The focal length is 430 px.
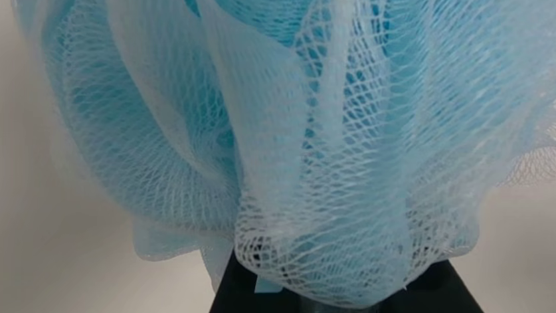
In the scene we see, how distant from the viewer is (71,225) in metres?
0.268

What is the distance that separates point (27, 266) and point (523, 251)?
0.301 metres

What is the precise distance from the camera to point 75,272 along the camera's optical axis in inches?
10.60

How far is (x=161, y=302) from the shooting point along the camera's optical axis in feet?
0.862

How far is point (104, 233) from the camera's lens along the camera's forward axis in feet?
0.869

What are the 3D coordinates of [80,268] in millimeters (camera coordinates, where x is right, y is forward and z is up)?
(-125, 268, -70)

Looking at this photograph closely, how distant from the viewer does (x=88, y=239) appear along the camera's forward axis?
26.7 centimetres

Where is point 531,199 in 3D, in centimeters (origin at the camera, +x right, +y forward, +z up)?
(14.0, 23.1, -2.3)

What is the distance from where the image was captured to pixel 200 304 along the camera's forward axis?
25.9 cm

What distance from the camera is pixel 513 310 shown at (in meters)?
0.235

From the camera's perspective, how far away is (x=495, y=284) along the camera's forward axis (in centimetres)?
23.6

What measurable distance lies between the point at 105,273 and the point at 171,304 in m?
0.046

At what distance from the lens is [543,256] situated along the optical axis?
0.760 feet

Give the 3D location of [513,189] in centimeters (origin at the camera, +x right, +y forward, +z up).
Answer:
(13.0, 23.2, -1.8)
